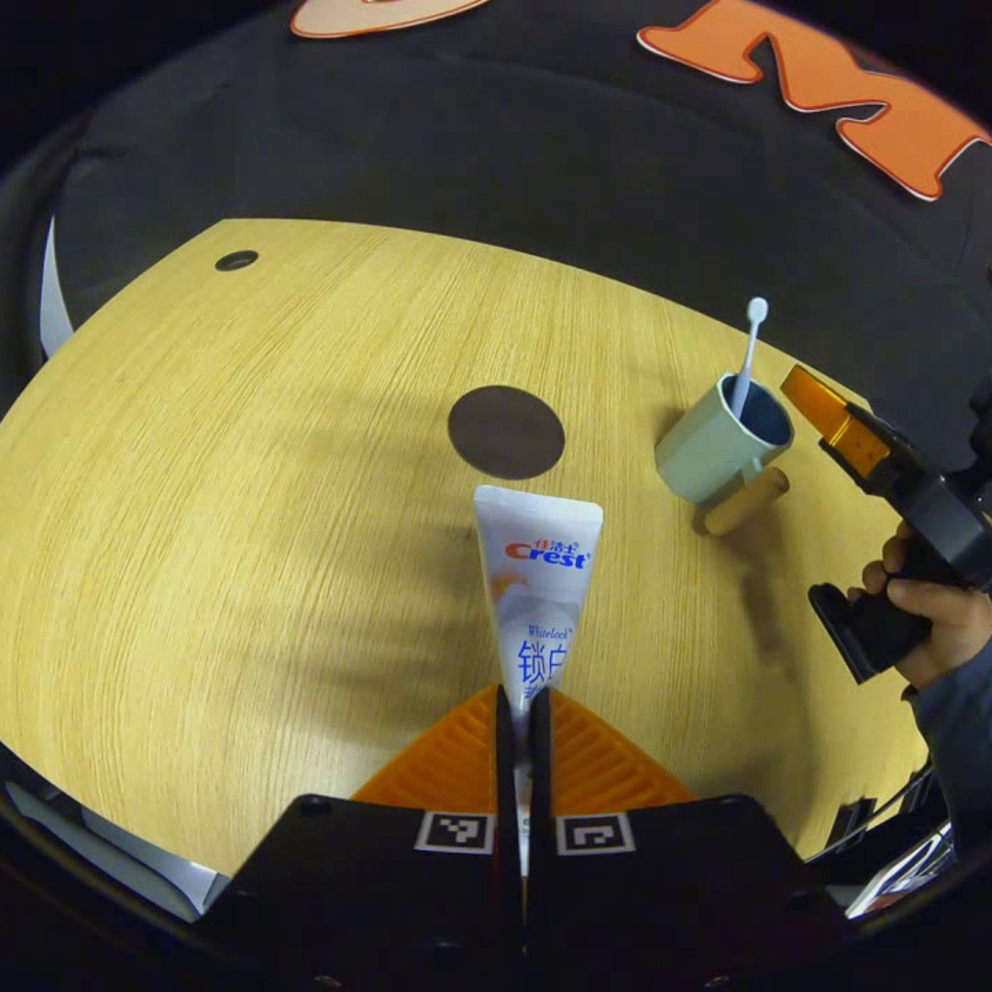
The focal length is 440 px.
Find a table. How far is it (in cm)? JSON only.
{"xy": [192, 553], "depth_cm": 21.0}
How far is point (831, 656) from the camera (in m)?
0.30
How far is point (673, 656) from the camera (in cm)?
26.9
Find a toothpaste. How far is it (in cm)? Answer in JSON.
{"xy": [535, 591], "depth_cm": 14.5}
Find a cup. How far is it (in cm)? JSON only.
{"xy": [722, 442], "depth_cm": 29.0}
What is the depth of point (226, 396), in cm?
26.7
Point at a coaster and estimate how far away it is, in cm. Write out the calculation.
Location: (504, 434)
Edges: (448, 433), (564, 433)
Apparent size = 564 − 448 = 116 px
Physical size ≈ 8.9 cm
Distance = focal length × physical size / apparent size = 440 × 8.9 / 116 = 33.8 cm
